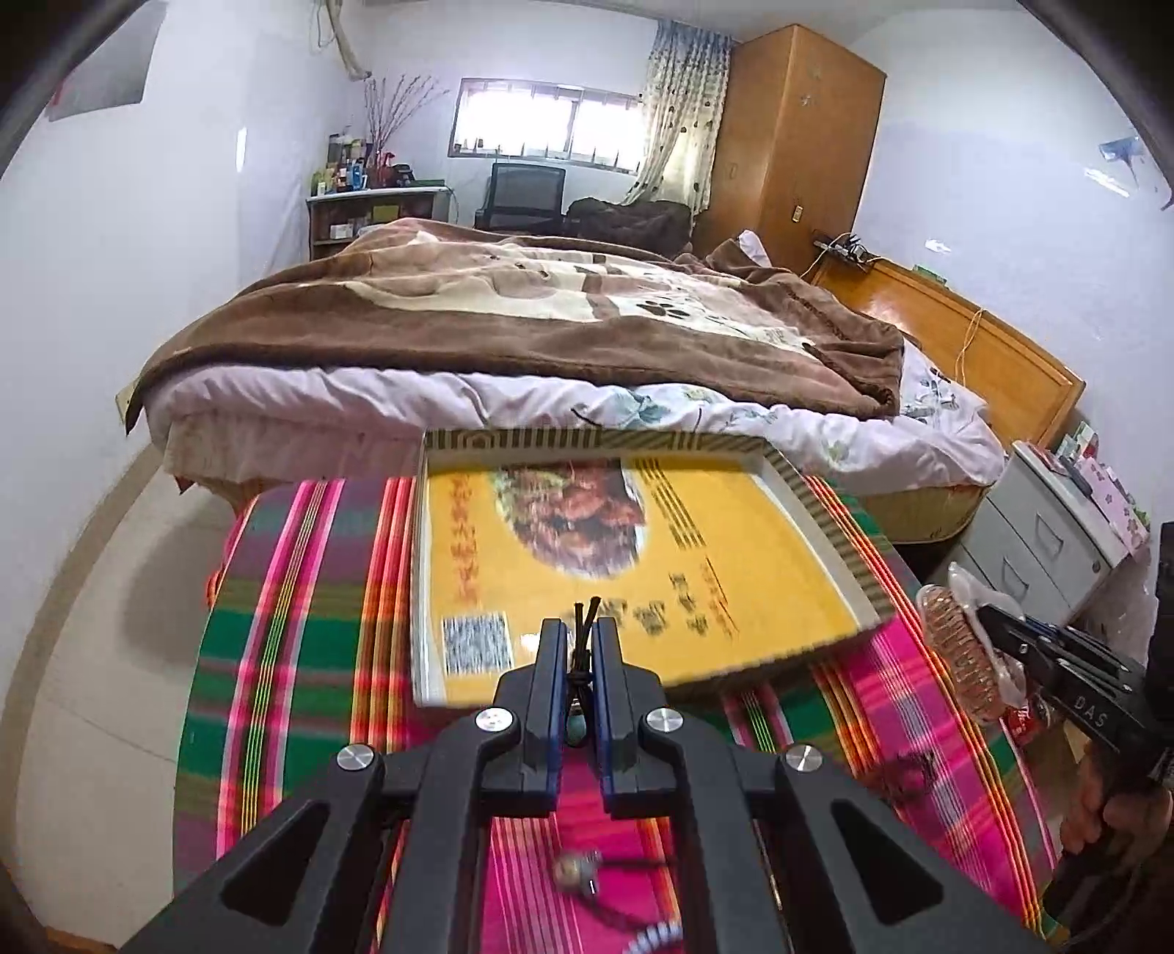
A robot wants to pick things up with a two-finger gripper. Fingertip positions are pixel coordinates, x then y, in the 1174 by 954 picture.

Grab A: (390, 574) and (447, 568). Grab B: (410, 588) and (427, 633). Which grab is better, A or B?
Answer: A

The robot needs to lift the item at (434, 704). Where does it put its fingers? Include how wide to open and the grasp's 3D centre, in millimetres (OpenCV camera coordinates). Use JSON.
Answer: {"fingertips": [[398, 581], [439, 576]], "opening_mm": 26, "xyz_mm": [-102, 41, 265]}

